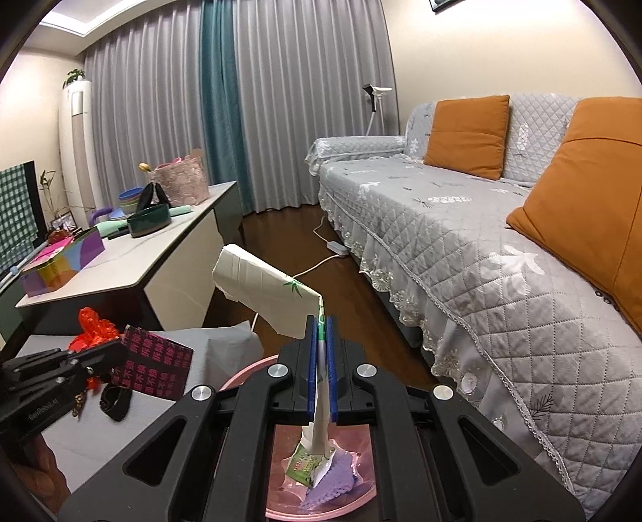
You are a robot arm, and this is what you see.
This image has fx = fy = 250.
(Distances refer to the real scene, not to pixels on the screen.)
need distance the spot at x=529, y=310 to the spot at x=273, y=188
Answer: 215.6 centimeters
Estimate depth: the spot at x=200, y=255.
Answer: 66.6 centimeters
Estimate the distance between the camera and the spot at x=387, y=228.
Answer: 63.0 centimeters
